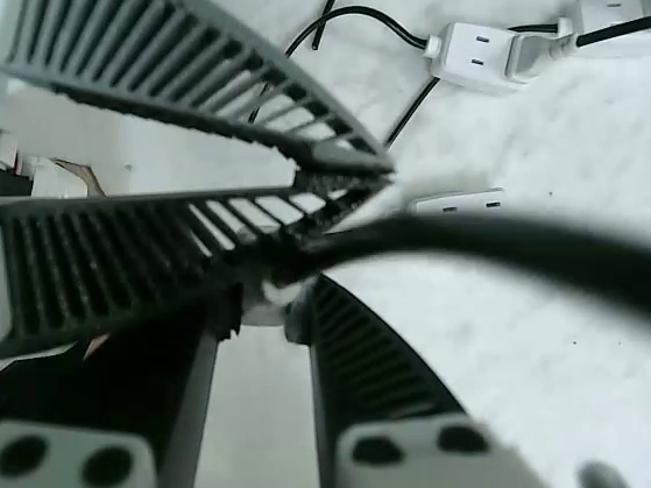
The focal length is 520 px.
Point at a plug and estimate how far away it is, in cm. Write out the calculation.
Pixel: (471, 54)
Endpoints: (427, 50), (507, 62)
Apparent size = √((507 − 427)² + (62 − 50)²) = 81 px
Physical size ≈ 4.3 cm
Depth = focal length × physical size ÷ apparent size = 520 × 4.3 ÷ 81 = 27.6 cm
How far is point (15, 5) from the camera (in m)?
0.07
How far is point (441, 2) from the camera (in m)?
0.31
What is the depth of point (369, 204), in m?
0.29
